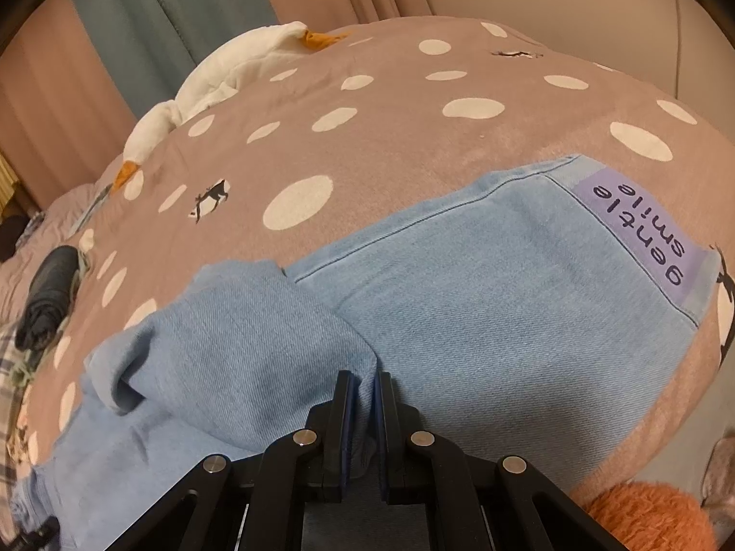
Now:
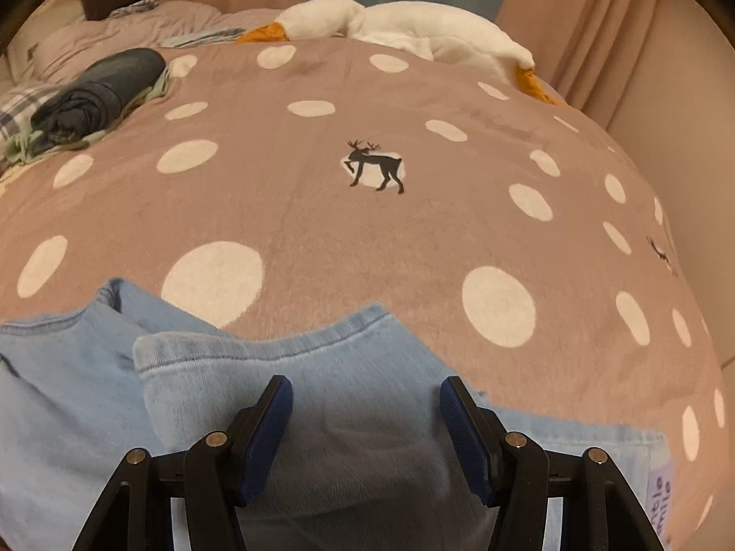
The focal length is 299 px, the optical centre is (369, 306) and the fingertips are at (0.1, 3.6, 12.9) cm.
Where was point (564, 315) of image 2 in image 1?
[366, 163]
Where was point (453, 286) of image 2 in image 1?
[257, 221]
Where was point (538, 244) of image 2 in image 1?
[338, 140]
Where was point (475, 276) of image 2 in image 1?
[274, 202]
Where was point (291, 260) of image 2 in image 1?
[169, 287]
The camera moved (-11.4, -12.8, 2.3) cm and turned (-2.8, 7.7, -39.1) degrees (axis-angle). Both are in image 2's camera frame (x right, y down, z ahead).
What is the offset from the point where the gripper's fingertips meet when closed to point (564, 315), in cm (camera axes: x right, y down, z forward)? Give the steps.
Same point in image 1: (366, 163)
Lens distortion: too large to triangulate
Depth by eye ≈ 21.3 cm
Right of the camera ≈ 16.4 cm
Down from the camera ≈ 0.8 cm
From the fingertips = (right, down, depth) − fingertips = (16.4, 0.8, 21.3) − (0.1, 3.6, 12.9) = (16.3, -2.8, 8.4) cm
Between the fingers? no
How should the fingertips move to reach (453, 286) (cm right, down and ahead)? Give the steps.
Same point in image 1: (257, 221)
Lens distortion: too large to triangulate
Depth by eye ≈ 20.5 cm
Right of the camera ≈ 6.0 cm
Down from the camera ≈ -1.4 cm
From the fingertips = (right, down, depth) − fingertips = (6.0, -1.4, 20.5) − (0.1, 3.6, 12.9) = (5.9, -5.0, 7.6) cm
Between the fingers? no
